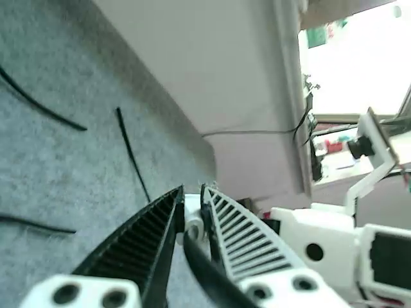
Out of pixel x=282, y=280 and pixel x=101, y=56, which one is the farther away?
pixel x=101, y=56
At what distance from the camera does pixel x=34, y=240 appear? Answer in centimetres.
roughly 20.4 cm
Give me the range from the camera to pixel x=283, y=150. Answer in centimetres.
roughly 85.1 cm
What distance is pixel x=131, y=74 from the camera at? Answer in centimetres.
roughly 44.8 cm
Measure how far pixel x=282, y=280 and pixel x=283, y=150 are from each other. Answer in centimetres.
roughly 80.5 cm
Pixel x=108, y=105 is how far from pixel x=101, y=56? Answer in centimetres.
roughly 7.3 cm
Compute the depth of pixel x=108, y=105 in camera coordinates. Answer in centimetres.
roughly 35.6 cm
